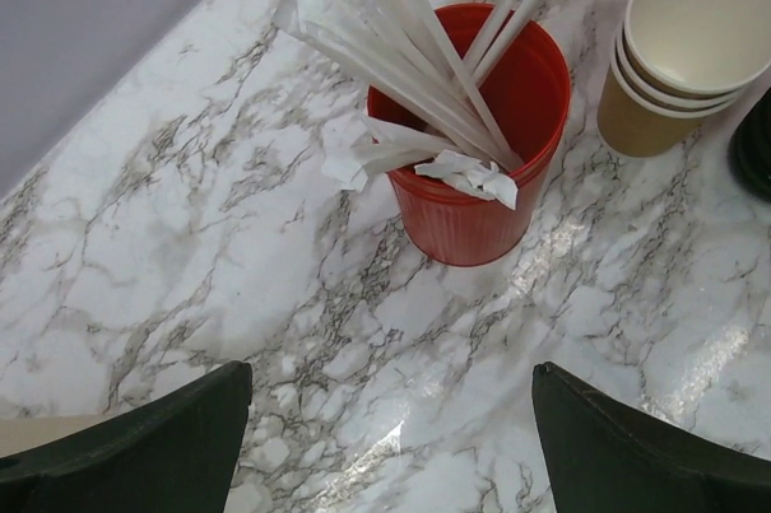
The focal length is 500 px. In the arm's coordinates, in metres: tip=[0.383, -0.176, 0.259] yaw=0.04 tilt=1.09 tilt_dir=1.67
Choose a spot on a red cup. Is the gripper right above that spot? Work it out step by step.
Red cup: at (463, 229)
Where the gripper would land: (441, 403)
Offset right in the picture: about 0.021 m
Offset up in the picture: about 0.102 m
Picture right, in the arm's axes = (cos(yaw), sin(yaw)) = (cos(0.04), sin(0.04)) = (0.999, 0.040)
Picture up, in the arm's axes = (-sin(yaw), cos(yaw)) = (-0.040, 0.999)
Move = offset right * picture right + offset up * picture up = 0.021 * (0.999, 0.040) + 0.102 * (-0.040, 0.999) = (0.017, 0.103) m
Target = tip + move = (0.383, -0.176) + (0.017, 0.103) = (0.400, -0.073) m
Length of the move = sqrt(0.017^2 + 0.103^2) = 0.104 m
Lined up (within 0.02 m)? 0.104 >= 0.02, so no
